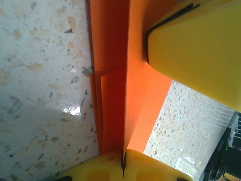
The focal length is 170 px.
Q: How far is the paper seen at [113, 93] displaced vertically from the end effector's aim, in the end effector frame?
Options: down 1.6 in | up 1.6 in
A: up 1.6 in
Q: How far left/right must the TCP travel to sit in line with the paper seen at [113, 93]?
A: Left 0.2 in.
